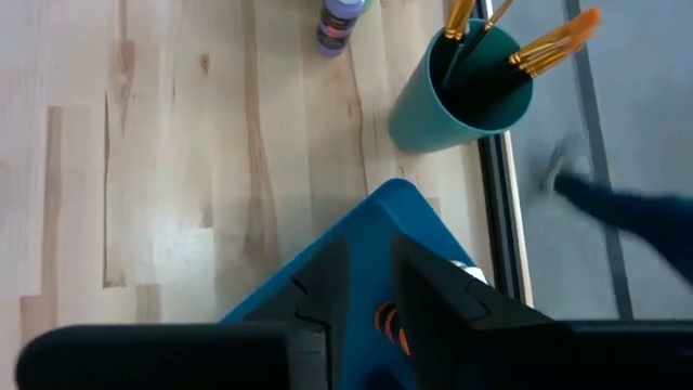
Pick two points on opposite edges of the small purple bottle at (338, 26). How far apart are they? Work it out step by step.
Actual size ≈ 3.0 cm
Edges: (319, 22), (352, 29)
Apparent size = √((352 − 319)² + (29 − 22)²) = 34 px
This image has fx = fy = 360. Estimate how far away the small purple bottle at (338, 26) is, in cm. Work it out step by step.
Depth = focal length × actual size / apparent size = 360 × 3.0 / 34 = 31.8 cm
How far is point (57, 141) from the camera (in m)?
0.295
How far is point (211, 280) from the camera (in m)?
0.306
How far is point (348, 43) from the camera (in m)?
0.365
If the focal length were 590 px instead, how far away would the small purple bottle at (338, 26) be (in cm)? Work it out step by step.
Depth = focal length × actual size / apparent size = 590 × 3.0 / 34 = 52.1 cm
